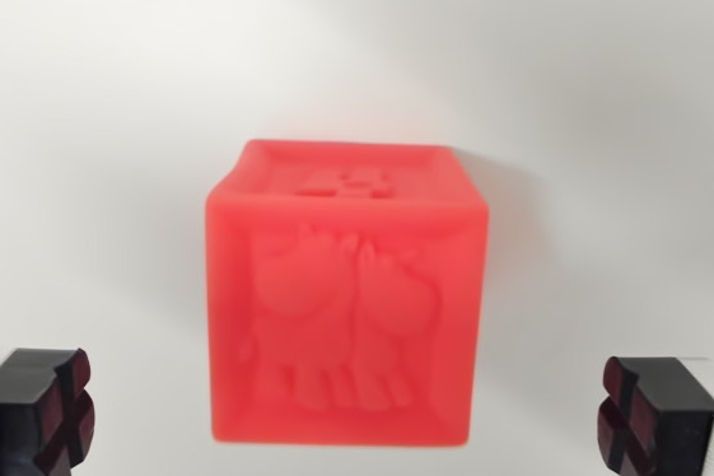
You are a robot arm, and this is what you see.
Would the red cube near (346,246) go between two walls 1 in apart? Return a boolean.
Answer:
false
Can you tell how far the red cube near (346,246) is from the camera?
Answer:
12.4 cm
